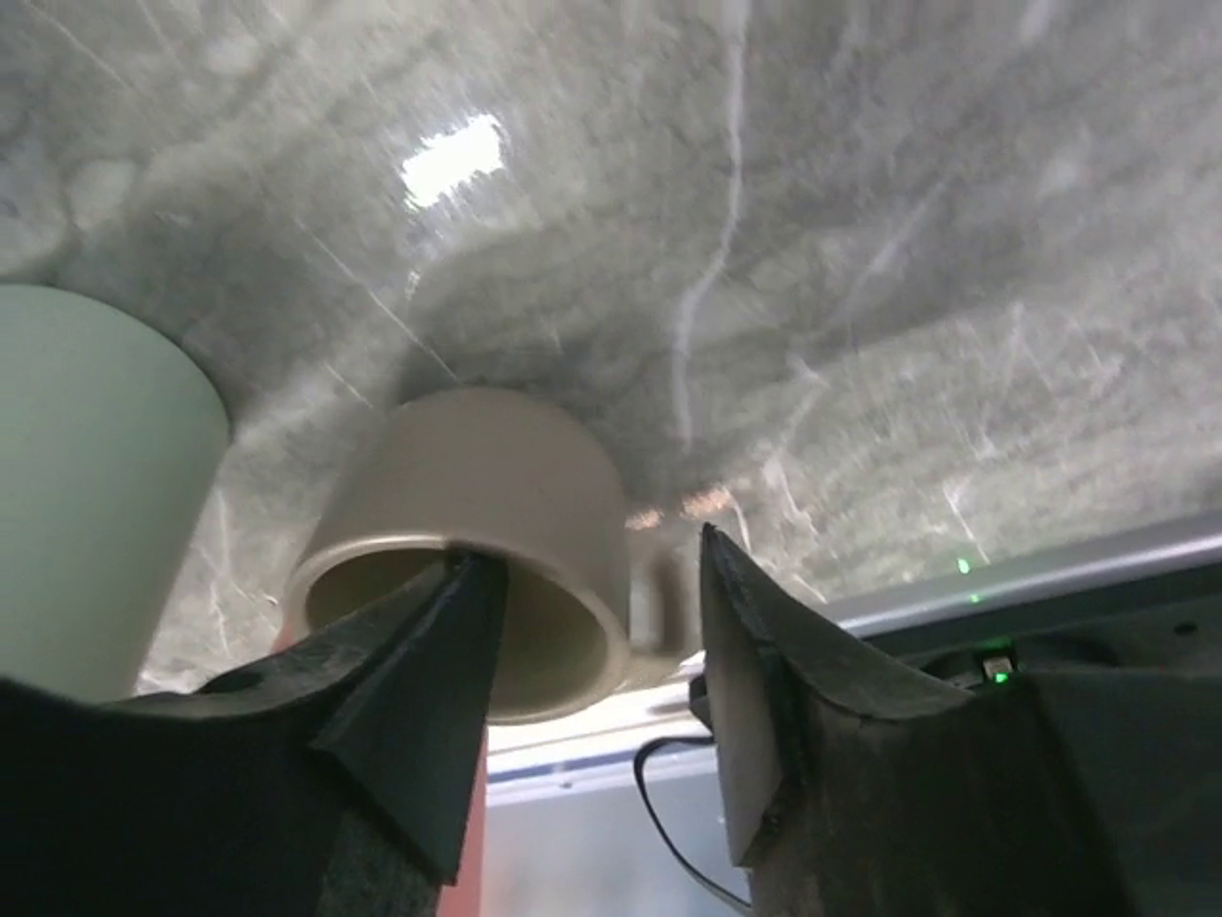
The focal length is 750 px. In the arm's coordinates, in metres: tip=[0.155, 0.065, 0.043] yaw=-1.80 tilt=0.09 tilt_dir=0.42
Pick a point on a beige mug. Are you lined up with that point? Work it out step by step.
Beige mug: pixel (482, 469)
Spot straight below the gripper: (598, 547)
Gap right in the image ≈ -0.023 m
Gap up in the image ≈ 0.014 m
Image right, in the arm's axes = (cos(yaw), sin(yaw)) = (cos(-1.80), sin(-1.80)) = (-0.227, -0.974)
Image up, in the arm's axes = (-sin(yaw), cos(yaw)) = (0.974, -0.227)
Move = gap right * image right + gap up * image up = -0.023 * (-0.227, -0.974) + 0.014 * (0.974, -0.227) = (0.019, 0.019) m
Goal = tip + move = (0.155, 0.065) + (0.019, 0.019) = (0.174, 0.084) m
Length of the move = sqrt(0.019^2 + 0.019^2) = 0.027 m
Lined up (within 0.02 m)? 0.027 >= 0.02, so no
